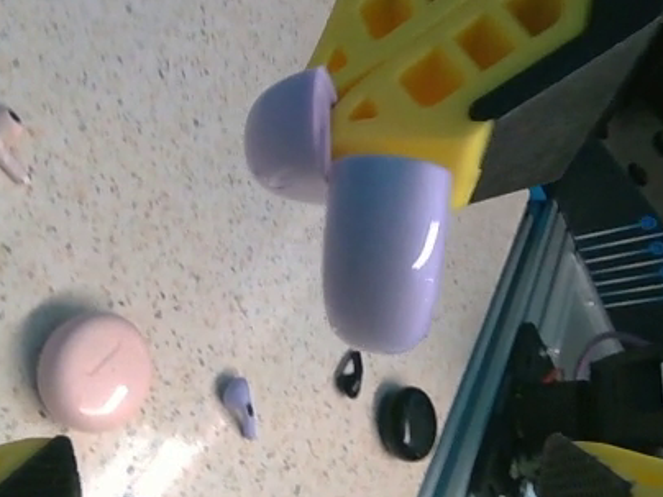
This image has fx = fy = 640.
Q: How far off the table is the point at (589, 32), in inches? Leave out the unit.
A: 9.0
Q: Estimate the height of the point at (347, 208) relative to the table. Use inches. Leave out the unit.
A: 7.6
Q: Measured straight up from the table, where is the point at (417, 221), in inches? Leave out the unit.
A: 8.0
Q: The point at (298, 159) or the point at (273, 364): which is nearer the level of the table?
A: point at (273, 364)
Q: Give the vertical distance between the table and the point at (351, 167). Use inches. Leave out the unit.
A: 7.7
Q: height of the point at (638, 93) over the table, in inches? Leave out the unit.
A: 8.9
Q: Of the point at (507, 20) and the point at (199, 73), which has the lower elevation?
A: point at (199, 73)
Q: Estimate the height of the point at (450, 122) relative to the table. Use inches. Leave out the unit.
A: 8.0
